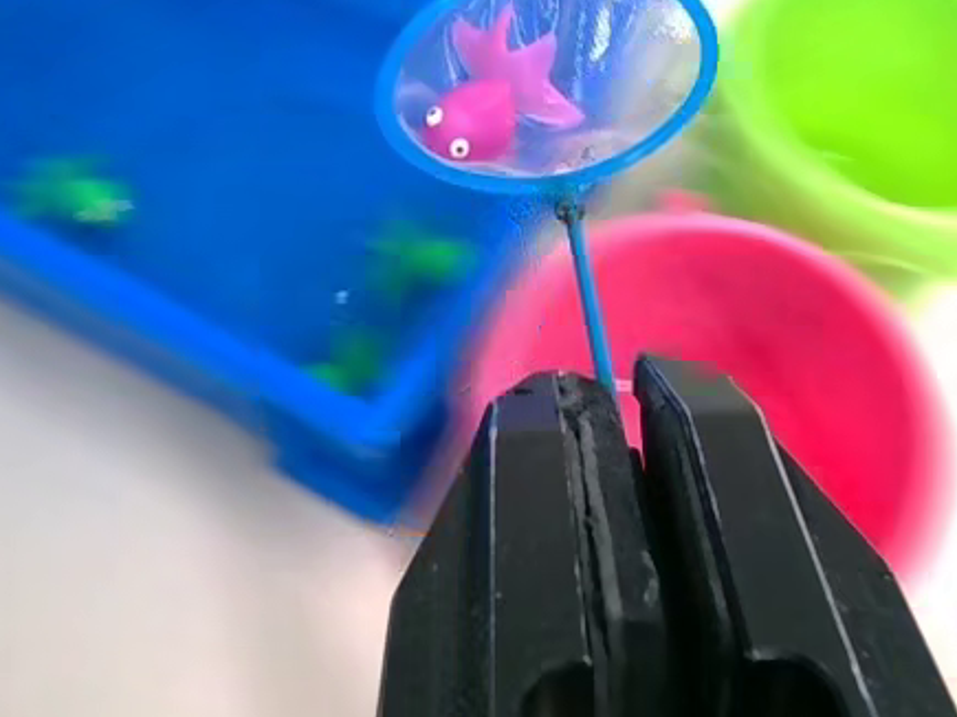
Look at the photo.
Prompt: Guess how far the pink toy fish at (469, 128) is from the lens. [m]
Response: Its depth is about 0.184 metres.

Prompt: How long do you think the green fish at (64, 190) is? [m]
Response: I'd say 0.036 metres.

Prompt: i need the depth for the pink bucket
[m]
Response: Roughly 0.235 metres.

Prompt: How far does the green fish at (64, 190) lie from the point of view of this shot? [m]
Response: I'd estimate 0.291 metres.

